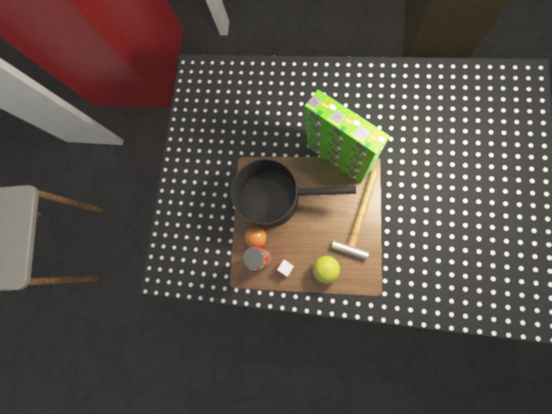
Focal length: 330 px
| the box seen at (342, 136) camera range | 821 mm |
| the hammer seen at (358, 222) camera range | 1004 mm |
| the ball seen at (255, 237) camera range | 994 mm |
